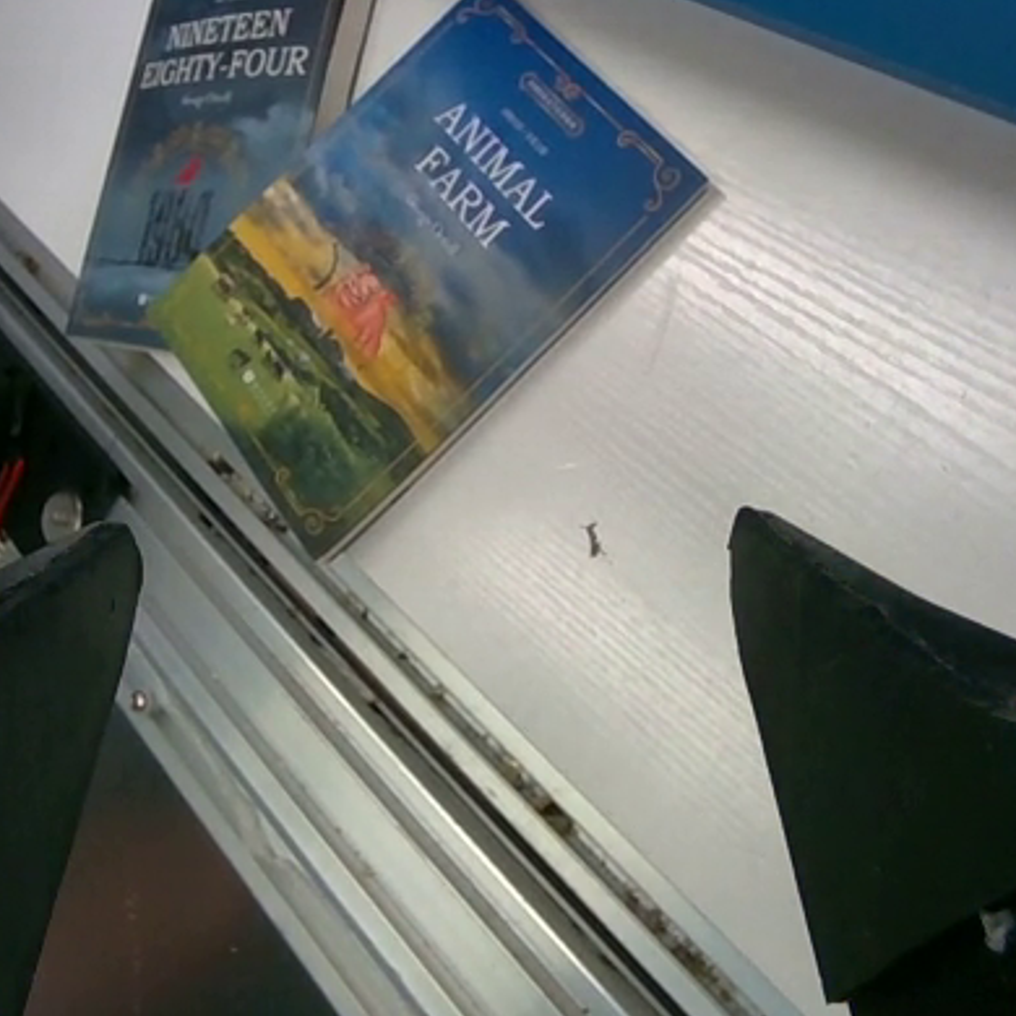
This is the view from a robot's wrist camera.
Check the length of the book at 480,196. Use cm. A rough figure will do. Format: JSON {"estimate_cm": 20}
